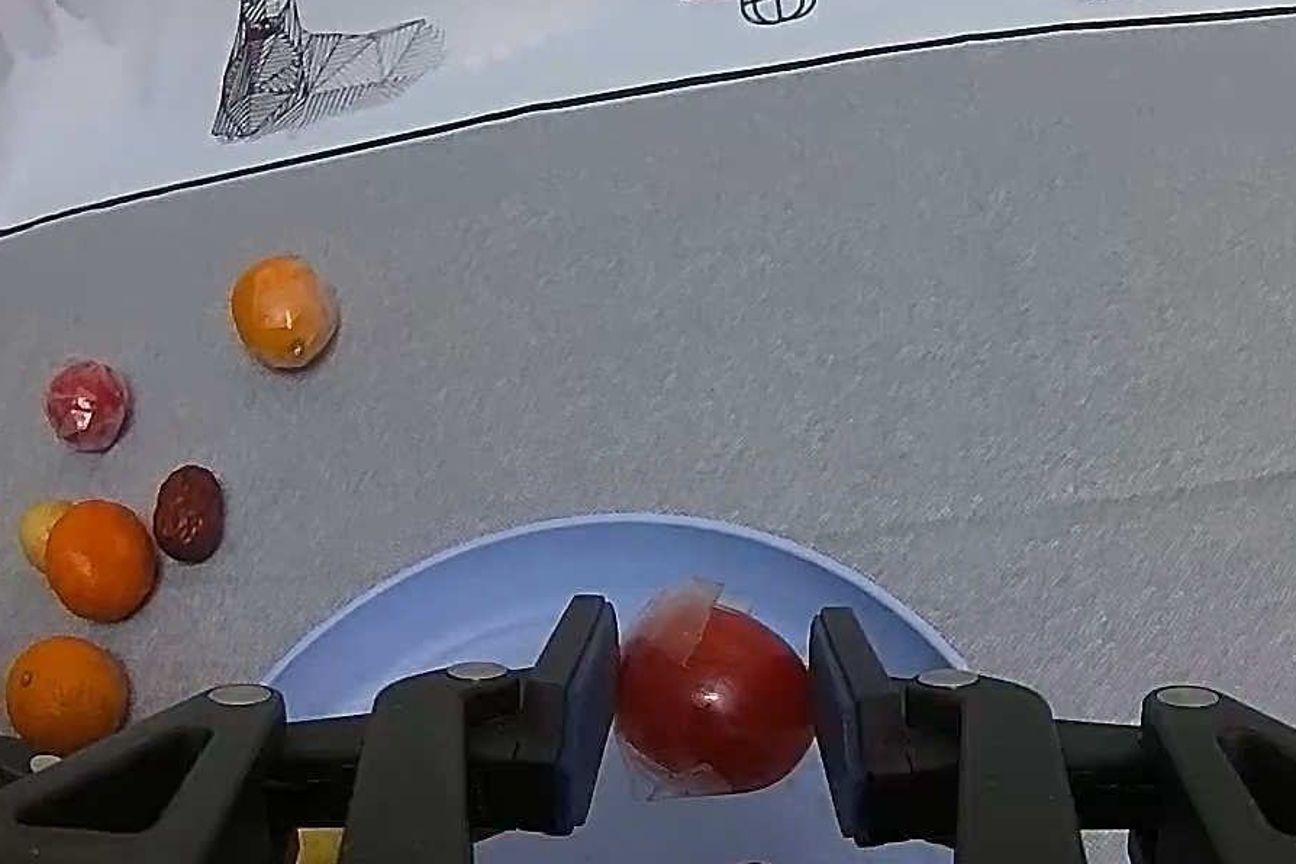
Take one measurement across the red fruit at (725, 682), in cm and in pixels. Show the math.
Actual span ≈ 2.5 cm
Edge pixels: (651, 765), (770, 632)
Apparent span = √((770 − 651)² + (765 − 632)²) = 178 px
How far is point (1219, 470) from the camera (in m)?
0.257
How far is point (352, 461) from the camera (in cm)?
32.3
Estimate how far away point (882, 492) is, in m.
0.277
